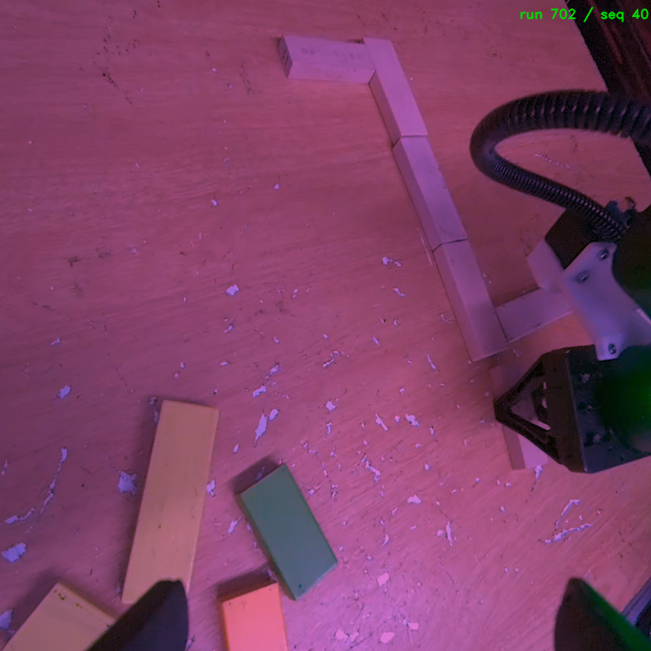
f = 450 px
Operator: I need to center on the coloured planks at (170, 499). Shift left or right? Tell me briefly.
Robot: Hmm, left.
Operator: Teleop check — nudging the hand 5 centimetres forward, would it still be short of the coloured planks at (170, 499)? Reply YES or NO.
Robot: YES
